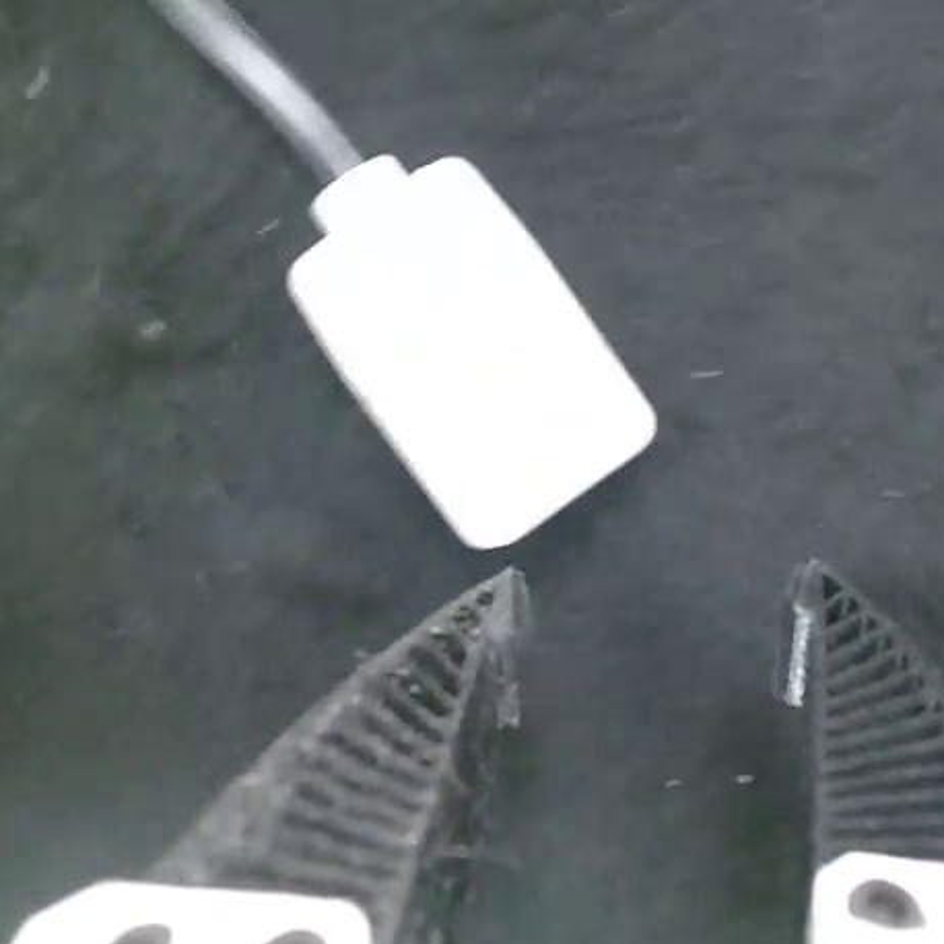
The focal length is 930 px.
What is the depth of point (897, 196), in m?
0.14
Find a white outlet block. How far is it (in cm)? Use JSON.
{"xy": [470, 372], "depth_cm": 13.0}
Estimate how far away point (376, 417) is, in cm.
13.2
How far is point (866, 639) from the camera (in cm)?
11.1
